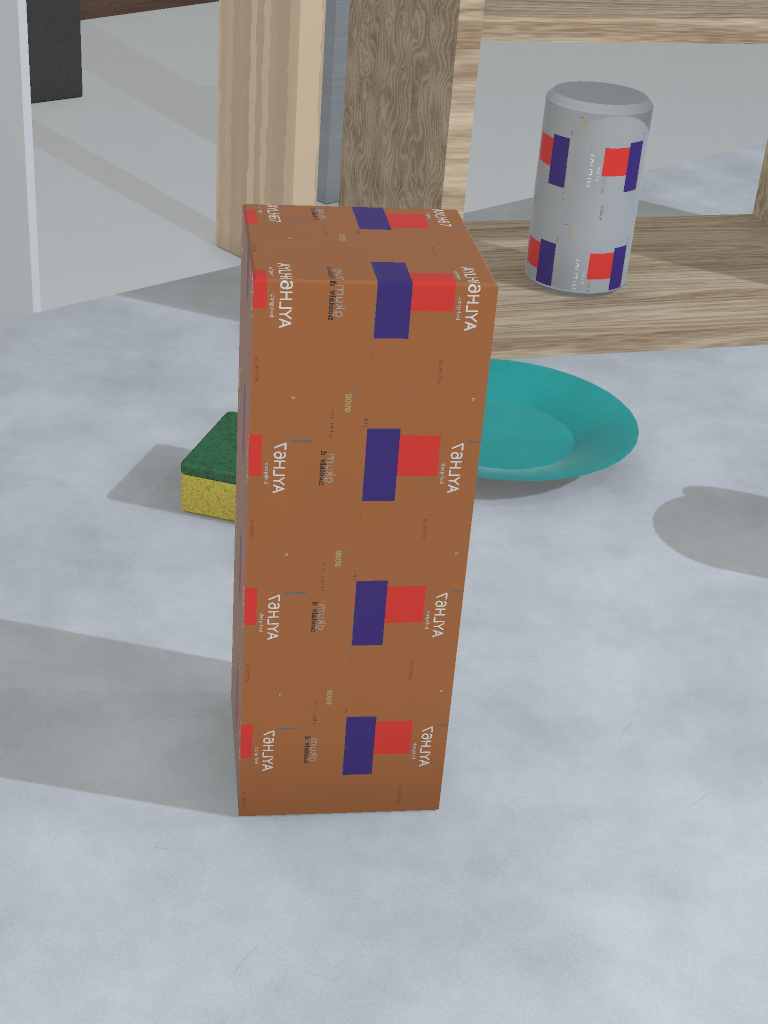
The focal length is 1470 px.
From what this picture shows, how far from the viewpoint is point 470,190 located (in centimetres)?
337.4

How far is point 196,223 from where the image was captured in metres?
3.04

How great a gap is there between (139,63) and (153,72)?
0.11m

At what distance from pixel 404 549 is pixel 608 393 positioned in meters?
0.37

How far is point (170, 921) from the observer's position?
46.4cm

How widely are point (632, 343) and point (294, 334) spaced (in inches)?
20.01

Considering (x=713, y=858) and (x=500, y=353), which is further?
(x=500, y=353)

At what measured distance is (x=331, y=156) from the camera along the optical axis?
10.355ft

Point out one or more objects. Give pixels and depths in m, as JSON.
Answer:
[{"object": "box", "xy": [353, 500], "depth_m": 0.451}]

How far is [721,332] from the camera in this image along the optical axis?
0.91 metres

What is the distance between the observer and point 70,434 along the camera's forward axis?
75.0 cm

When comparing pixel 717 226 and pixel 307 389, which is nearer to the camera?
pixel 307 389

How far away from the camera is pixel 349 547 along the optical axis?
1.506 ft

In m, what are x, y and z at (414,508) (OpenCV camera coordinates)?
(0.009, -0.001, 0.455)

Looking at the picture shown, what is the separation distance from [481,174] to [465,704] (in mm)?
3054

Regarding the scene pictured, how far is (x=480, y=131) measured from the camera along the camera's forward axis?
3833 mm

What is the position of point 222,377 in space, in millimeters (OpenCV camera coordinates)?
(-91, -75, 823)

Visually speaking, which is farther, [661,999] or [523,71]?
[523,71]
